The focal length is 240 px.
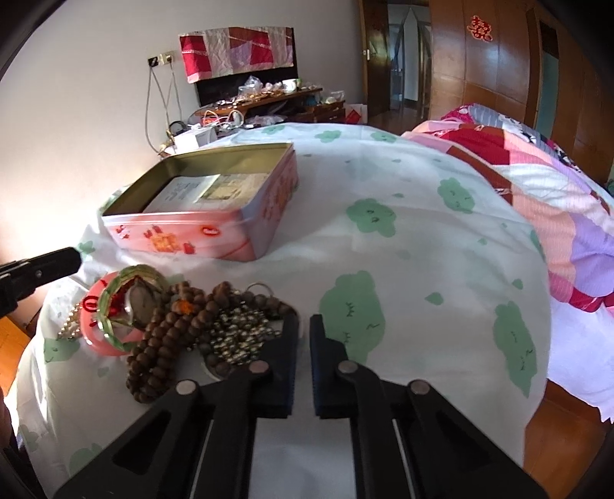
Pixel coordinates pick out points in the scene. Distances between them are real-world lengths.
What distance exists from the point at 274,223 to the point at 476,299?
17.6 centimetres

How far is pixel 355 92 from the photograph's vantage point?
2.294 m

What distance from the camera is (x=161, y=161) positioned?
276 millimetres

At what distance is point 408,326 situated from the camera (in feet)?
0.432

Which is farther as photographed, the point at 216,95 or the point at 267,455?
the point at 216,95

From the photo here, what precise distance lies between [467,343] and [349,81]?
299.7 centimetres

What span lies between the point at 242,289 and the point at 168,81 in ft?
5.211

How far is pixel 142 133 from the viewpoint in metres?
1.038

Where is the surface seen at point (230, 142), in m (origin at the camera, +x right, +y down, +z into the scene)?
(-0.130, -0.224, 0.387)

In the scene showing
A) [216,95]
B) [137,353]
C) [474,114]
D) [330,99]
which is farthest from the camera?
[330,99]

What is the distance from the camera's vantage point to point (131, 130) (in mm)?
974

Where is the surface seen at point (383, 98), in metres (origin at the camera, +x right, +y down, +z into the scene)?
(1.280, -2.502, 2.790)

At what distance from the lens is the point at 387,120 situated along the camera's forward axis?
271.6 centimetres

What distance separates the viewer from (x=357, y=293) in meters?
0.153

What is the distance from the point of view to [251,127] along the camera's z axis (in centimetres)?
116.9

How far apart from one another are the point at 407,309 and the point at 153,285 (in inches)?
6.97

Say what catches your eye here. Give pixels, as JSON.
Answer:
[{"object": "brown bead strand", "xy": [169, 326]}]

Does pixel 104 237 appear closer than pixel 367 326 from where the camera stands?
No
